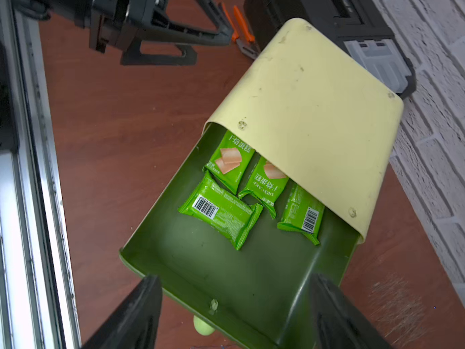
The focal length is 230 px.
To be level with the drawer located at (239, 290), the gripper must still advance 100 mm.
